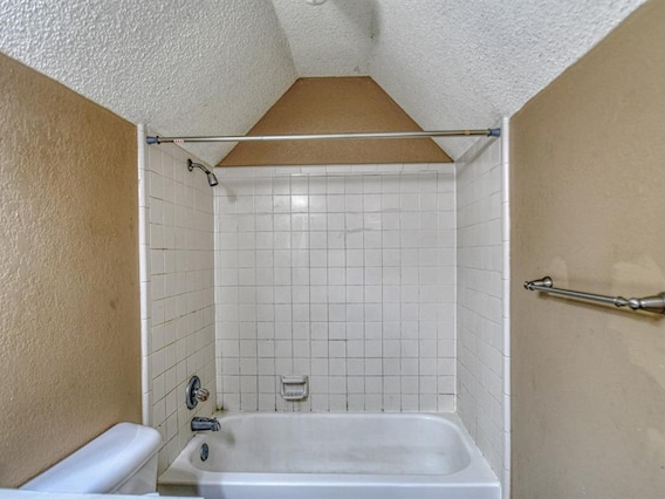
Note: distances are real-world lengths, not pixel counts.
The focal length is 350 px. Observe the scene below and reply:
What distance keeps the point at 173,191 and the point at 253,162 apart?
602mm

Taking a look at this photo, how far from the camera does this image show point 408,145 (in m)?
2.05

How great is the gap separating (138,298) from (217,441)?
3.47 ft

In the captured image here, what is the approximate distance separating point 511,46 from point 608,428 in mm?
1036

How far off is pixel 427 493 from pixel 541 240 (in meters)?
1.12

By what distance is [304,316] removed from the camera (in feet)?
6.97

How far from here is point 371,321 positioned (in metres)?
2.10

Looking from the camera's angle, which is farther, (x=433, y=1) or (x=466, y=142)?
(x=466, y=142)

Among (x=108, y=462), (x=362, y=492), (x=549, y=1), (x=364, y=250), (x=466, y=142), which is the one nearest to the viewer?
(x=549, y=1)

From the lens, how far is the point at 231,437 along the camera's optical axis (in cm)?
203

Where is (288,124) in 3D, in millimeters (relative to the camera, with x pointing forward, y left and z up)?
(2067, 259, 741)

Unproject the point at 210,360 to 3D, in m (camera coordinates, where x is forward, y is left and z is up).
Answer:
(2.07, 0.72, -0.65)

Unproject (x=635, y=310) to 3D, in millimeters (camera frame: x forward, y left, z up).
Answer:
(692, -617, -125)

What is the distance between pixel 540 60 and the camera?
0.97 meters

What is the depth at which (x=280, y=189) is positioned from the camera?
212 cm

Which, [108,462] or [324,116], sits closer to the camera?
[108,462]

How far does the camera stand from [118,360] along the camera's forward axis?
123cm

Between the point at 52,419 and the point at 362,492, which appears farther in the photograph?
the point at 362,492

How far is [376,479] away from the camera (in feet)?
4.77

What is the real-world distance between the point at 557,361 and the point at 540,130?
71 centimetres

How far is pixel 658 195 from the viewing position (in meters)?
0.64

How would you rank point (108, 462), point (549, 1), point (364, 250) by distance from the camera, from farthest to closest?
point (364, 250) → point (108, 462) → point (549, 1)

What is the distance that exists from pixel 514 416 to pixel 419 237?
1062mm
